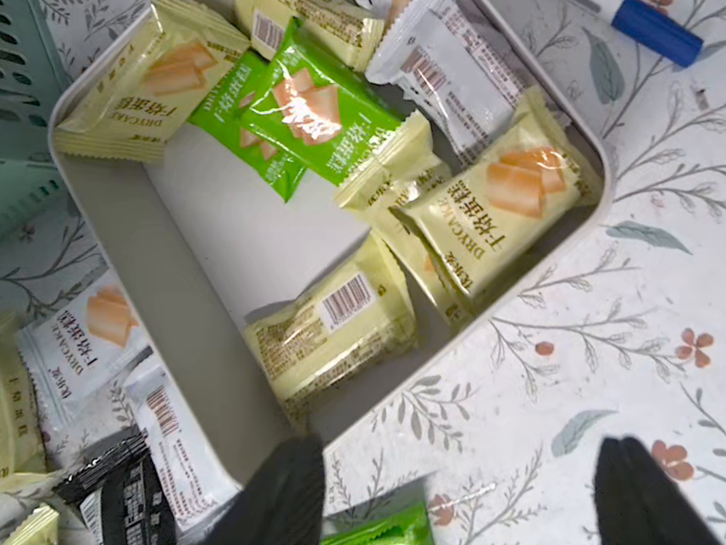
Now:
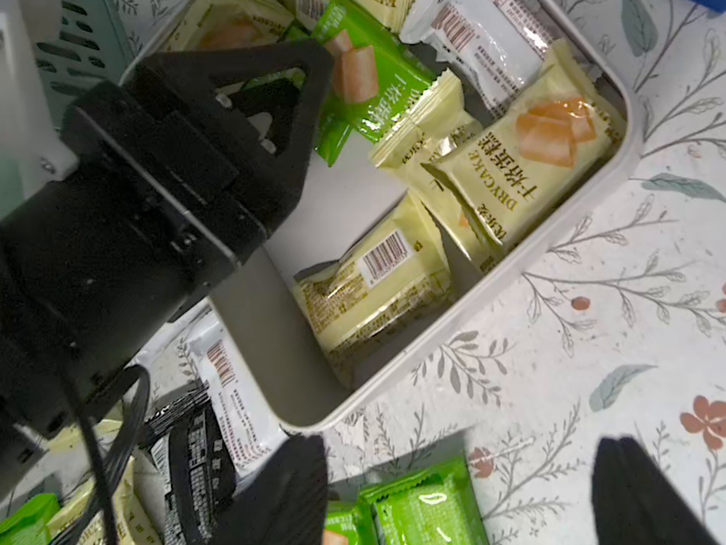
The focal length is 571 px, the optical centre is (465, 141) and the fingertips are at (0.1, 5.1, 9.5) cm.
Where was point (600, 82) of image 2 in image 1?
[569, 130]
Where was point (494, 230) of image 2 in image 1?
[460, 278]
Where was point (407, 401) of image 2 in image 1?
[365, 448]
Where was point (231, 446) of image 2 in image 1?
[173, 500]
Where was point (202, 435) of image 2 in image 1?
[140, 488]
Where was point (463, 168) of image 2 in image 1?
[431, 214]
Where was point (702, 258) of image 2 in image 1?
[663, 306]
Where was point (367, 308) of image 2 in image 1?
[326, 354]
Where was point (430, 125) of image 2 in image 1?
[397, 166]
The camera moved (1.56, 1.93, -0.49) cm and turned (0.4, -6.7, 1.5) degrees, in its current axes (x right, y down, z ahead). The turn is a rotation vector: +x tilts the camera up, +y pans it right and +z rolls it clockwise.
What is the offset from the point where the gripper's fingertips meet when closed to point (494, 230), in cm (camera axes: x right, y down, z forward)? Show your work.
In image 1: (460, 278)
Lens distortion: small
Without the rotation = (460, 278) rotated by (-0.4, 6.7, -1.5) degrees = (531, 282)
Parallax in y = 282 - 230 = 52 px
Pixels from centre = 282 - 141 = 141 px
Depth = (focal length * move down - pixels from centre * move ahead) / parallax = (571 * 1.93 - 141 * (-0.49)) / 52 = (1102.03 - (-69.09)) / 52 = 1171.12 / 52 = 22.5 cm
Right of the camera ≈ 1.1 cm
Down from the camera ≈ 3.3 cm
From the fingertips = (right, down, depth) - fingertips = (1.1, 3.3, 22.5) - (0.1, 5.1, 9.5) = (1.0, -1.8, 13.0) cm
Is that point where the fingertips would close? no
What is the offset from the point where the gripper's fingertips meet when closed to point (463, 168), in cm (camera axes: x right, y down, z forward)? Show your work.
In image 1: (431, 214)
Lens distortion: small
Without the rotation = (431, 214) rotated by (-0.4, 6.7, -1.5) degrees = (500, 218)
Parallax in y = 218 - 168 = 50 px
Pixels from centre = 218 - 141 = 77 px
Depth = (focal length * move down - pixels from centre * move ahead) / parallax = (571 * 1.93 - 77 * (-0.49)) / 50 = (1102.03 - (-37.73)) / 50 = 1139.76 / 50 = 22.8 cm
Right of the camera = (x - centre x) * depth / focal length = (463 - 465) * 22.8 / 571 = -0.1 cm
Down from the camera = (y - centre y) * depth / focal length = (168 - 141) * 22.8 / 571 = 1.1 cm
From the fingertips = (right, down, depth) - fingertips = (-0.1, 1.1, 22.8) - (0.1, 5.1, 9.5) = (-0.2, -4.0, 13.3) cm
Is that point where the fingertips would close? no
